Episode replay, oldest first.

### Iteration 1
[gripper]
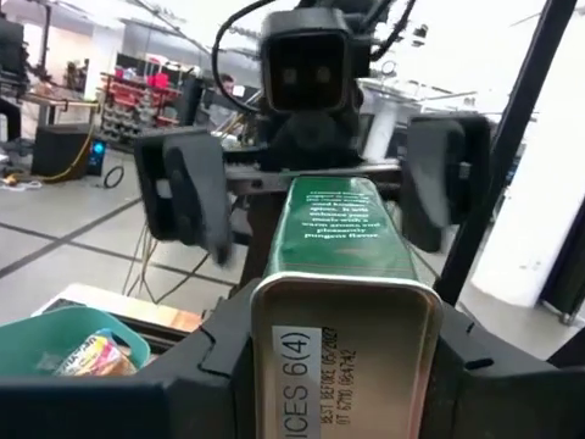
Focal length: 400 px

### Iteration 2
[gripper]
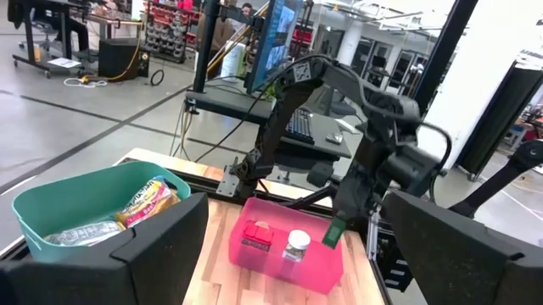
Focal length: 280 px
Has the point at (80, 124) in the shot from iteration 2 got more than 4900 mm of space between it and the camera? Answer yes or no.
No.
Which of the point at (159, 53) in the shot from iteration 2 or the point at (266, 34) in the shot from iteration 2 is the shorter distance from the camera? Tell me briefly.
Looks like the point at (266, 34) in the shot from iteration 2.
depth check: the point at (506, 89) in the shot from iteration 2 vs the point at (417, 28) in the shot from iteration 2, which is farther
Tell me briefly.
It's the point at (417, 28) in the shot from iteration 2.
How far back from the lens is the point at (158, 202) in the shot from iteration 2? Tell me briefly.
592 mm or so.
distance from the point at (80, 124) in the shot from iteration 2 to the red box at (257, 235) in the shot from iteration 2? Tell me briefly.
The distance is about 3005 mm.
